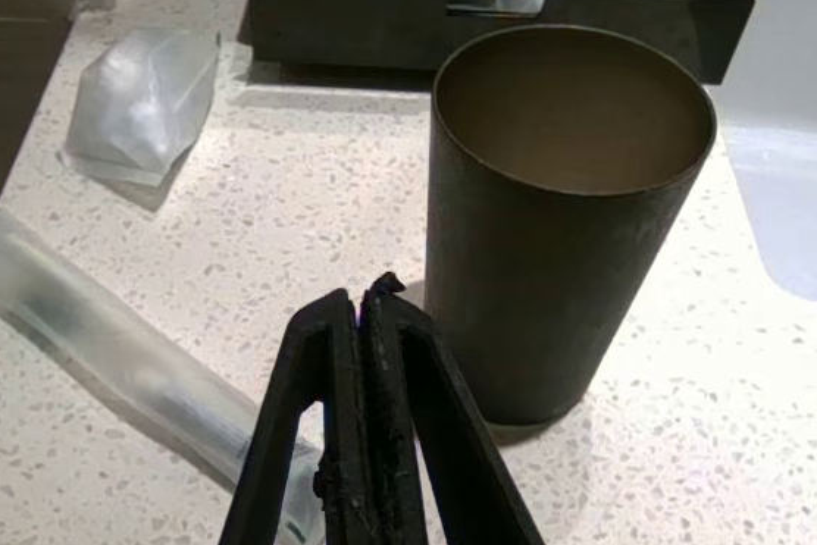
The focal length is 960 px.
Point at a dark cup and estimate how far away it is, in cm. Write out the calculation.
Location: (575, 118)
Edges: (431, 165), (645, 272)
Apparent span = sqrt((645 - 431)**2 + (272 - 165)**2) = 239 px
True span ~ 6.6 cm
Distance from the camera = focal length * true span / apparent span = 960 * 6.6 / 239 = 26.5 cm
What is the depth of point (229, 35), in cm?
48.0
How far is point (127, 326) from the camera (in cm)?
34.3
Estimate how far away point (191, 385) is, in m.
0.32
